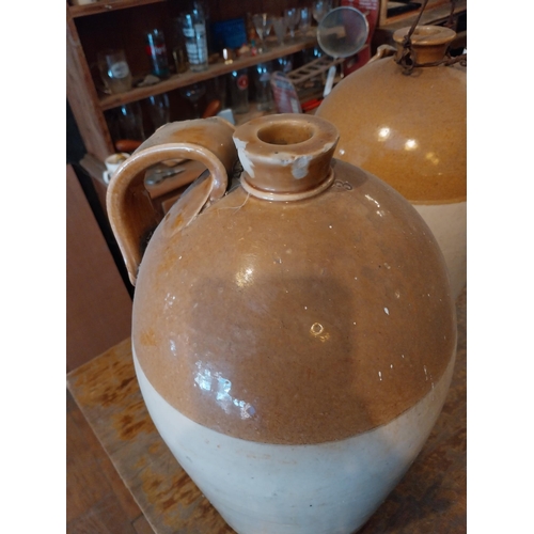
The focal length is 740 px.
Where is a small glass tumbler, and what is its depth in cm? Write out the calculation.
Location: (114, 71)
Edge pixels: (107, 50), (122, 92)
Size in pixels = √((122 − 107)² + (92 − 50)²) = 45 px
Physical size ≈ 12.7 cm
Distance = focal length × physical size / size in pixels = 740 × 12.7 / 45 = 208.8 cm
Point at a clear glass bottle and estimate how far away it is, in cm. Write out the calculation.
Location: (157, 52)
Edge pixels: (154, 29), (161, 77)
Size in pixels = √((161 − 154)² + (77 − 29)²) = 49 px
Physical size ≈ 14.8 cm
Distance = focal length × physical size / size in pixels = 740 × 14.8 / 49 = 223.5 cm
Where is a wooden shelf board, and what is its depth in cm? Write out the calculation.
Location: (205, 74)
Edge pixels: (100, 106), (316, 42)
Size in pixels = √((316 − 100)² + (106 − 42)²) = 225 px
Physical size ≈ 68.0 cm
Distance = focal length × physical size / size in pixels = 740 × 68.0 / 225 = 223.6 cm
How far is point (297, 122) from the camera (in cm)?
119.4
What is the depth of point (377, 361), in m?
1.141
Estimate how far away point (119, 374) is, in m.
1.670
